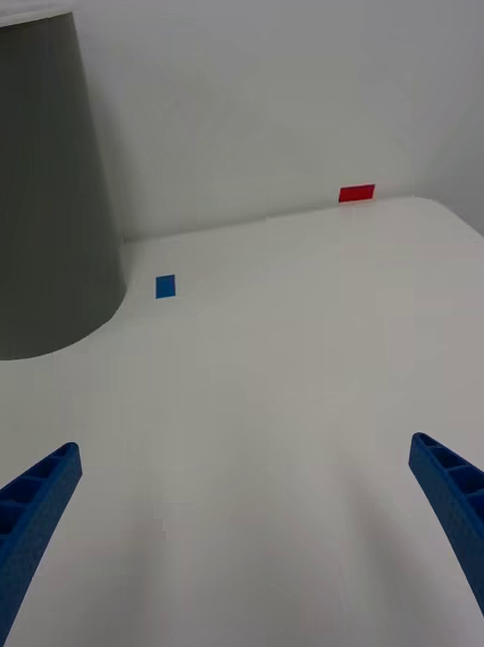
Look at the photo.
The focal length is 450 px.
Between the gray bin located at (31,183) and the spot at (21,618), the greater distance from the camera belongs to the gray bin located at (31,183).
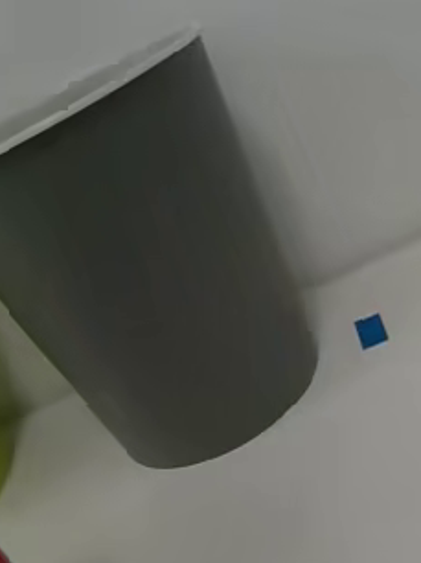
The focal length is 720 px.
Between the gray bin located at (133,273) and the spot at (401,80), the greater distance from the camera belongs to the spot at (401,80).
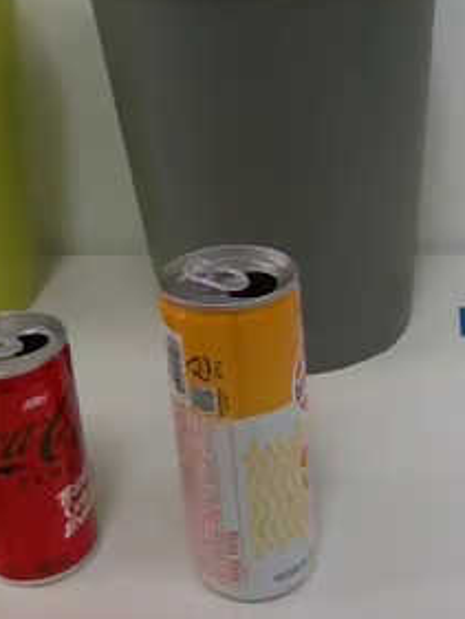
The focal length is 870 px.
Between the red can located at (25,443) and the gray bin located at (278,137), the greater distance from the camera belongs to the gray bin.
